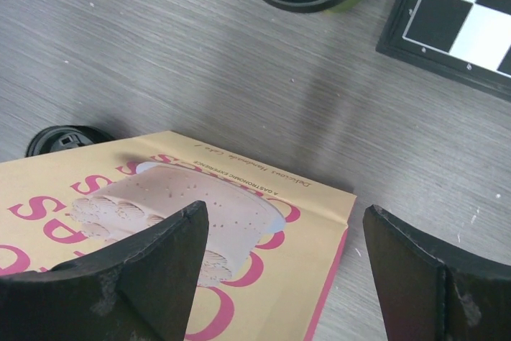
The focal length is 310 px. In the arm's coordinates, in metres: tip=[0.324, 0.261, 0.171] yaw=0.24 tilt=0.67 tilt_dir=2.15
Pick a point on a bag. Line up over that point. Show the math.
Bag: at (123, 171)
Where the gripper would land: (330, 151)
Gap right in the picture ≈ -0.145 m
Gap up in the picture ≈ -0.004 m
Picture right, in the arm's axes = (cos(yaw), sin(yaw)) = (cos(0.24), sin(0.24)) = (0.971, 0.238)
Picture up, in the arm's axes = (-sin(yaw), cos(yaw)) = (-0.238, 0.971)
Move = gap right * picture right + gap up * picture up = -0.145 * (0.971, 0.238) + (-0.004) * (-0.238, 0.971) = (-0.140, -0.038) m
Target = tip + move = (0.324, 0.261) + (-0.140, -0.038) = (0.184, 0.223) m
Length of the move = sqrt((-0.140)^2 + (-0.038)^2) = 0.145 m
Lined up already (within 0.02 m)? 0.145 >= 0.02, so no
